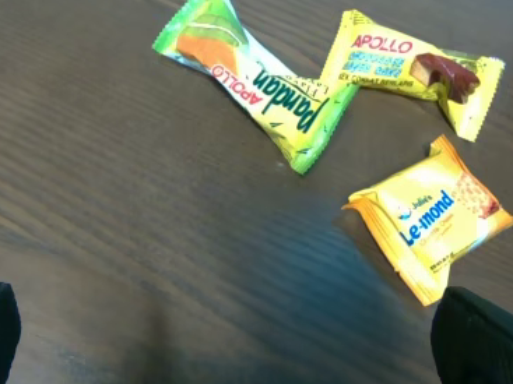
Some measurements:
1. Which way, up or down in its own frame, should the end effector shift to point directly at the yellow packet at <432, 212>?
down
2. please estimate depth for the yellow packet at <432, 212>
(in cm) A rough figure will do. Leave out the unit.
22
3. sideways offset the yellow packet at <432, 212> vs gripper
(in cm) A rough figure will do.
10 right
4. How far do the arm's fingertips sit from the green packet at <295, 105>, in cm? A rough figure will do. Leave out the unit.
16
